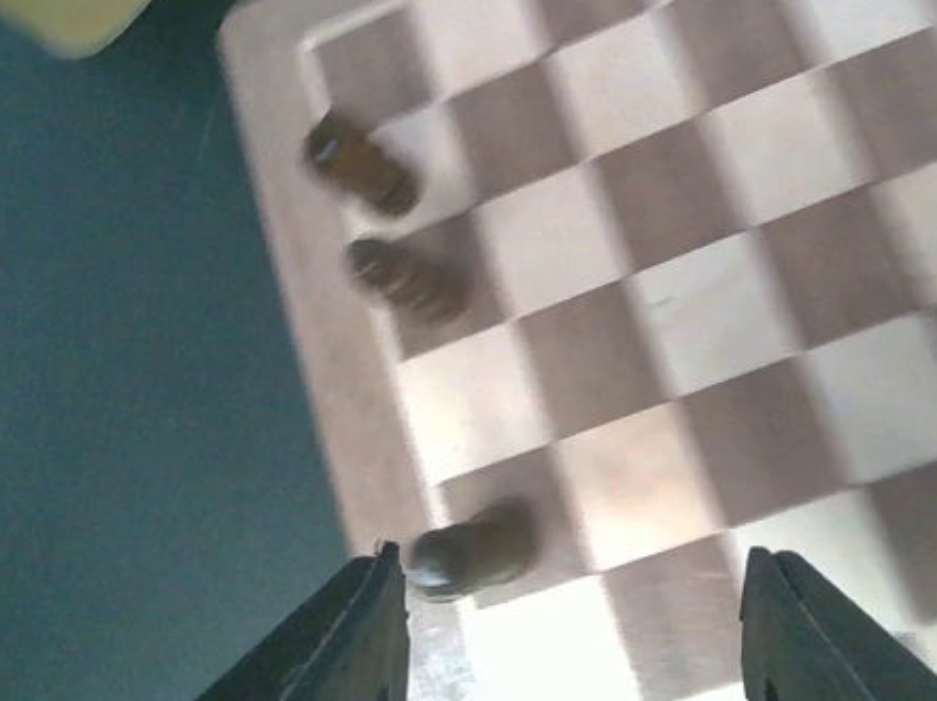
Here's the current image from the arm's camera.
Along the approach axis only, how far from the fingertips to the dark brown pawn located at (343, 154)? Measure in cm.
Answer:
roughly 10.3 cm
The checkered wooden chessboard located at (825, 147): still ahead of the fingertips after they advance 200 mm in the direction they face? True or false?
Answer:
false
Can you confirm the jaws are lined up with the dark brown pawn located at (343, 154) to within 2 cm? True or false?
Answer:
false
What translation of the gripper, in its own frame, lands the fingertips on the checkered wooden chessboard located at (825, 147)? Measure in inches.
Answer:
right 2.3 in, up 0.9 in and forward 4.6 in
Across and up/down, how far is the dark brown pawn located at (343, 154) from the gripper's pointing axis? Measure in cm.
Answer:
left 4.9 cm and up 2.4 cm
